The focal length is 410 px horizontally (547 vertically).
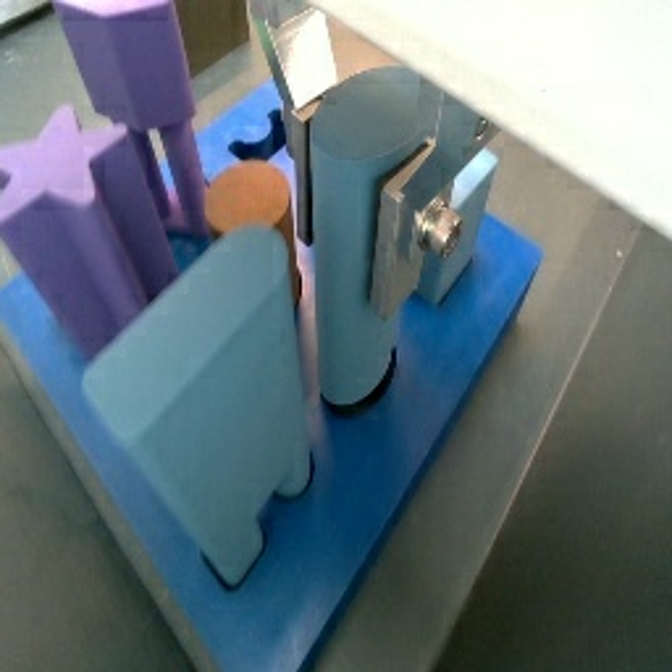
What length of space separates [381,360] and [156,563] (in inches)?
4.49

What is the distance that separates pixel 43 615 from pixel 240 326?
155 millimetres

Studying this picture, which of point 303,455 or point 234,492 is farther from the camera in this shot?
point 303,455

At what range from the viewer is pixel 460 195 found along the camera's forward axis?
0.609 feet

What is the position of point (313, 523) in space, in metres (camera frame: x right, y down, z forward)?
(-0.006, 0.059, 0.174)

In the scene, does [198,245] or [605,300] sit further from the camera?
[605,300]

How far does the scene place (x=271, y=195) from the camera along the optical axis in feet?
0.62

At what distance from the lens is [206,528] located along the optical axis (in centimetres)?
12.2

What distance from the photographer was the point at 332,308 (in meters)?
0.16

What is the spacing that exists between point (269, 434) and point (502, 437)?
0.17 m

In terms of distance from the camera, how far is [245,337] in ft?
0.32

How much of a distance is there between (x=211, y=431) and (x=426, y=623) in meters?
0.15

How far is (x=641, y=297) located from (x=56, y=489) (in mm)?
338

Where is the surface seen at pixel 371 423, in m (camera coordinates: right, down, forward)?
(0.020, 0.030, 0.194)

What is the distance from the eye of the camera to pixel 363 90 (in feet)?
0.43

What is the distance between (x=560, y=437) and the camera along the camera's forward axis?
224 millimetres

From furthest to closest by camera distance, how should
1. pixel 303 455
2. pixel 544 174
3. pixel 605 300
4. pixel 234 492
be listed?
1. pixel 544 174
2. pixel 605 300
3. pixel 303 455
4. pixel 234 492

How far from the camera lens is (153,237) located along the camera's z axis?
0.15m

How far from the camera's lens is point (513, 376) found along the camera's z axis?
0.849 ft

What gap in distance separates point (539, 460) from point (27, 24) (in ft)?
2.07

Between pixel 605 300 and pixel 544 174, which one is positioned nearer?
pixel 605 300

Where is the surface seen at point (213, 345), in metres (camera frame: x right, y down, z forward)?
(-0.026, 0.001, 0.092)

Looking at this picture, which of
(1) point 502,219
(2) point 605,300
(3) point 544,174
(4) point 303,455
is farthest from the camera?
(3) point 544,174
